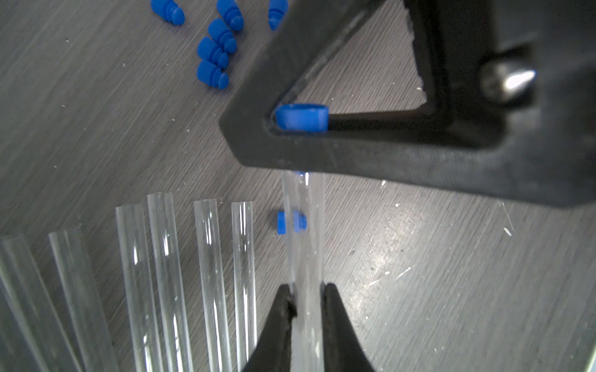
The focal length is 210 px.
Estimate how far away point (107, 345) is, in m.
0.151
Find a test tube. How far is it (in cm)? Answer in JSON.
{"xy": [160, 202], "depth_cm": 16.0}
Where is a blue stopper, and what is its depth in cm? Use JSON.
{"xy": [218, 30], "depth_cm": 16.0}
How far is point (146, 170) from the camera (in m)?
0.161
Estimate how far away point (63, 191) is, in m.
0.156
